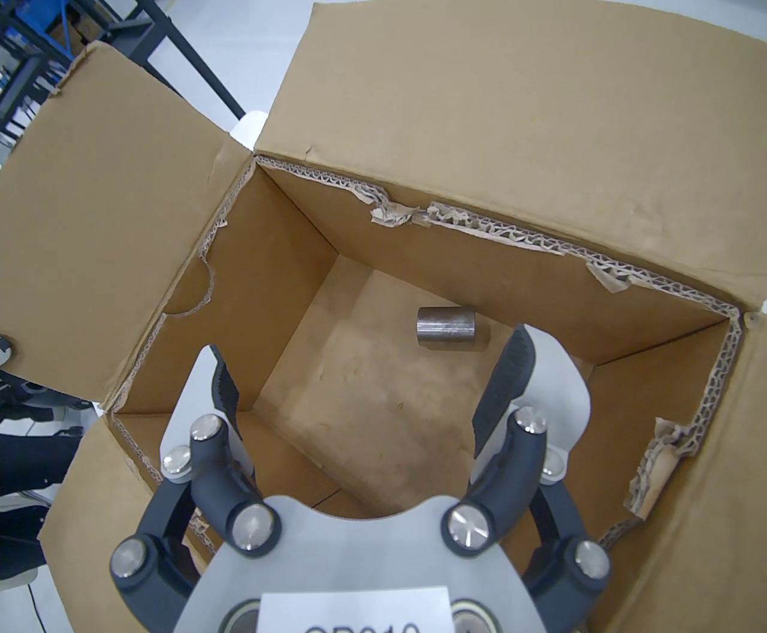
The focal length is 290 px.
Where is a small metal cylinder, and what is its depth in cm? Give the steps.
Position in the image: (447, 326)
Opposite edges: (416, 327), (476, 327)
Apparent size = 476 - 416 = 60 px
Physical size ≈ 5.2 cm
Depth = focal length × physical size / apparent size = 290 × 5.2 / 60 = 25.1 cm
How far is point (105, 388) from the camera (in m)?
0.212
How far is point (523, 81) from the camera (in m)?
0.138
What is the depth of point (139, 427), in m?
0.220
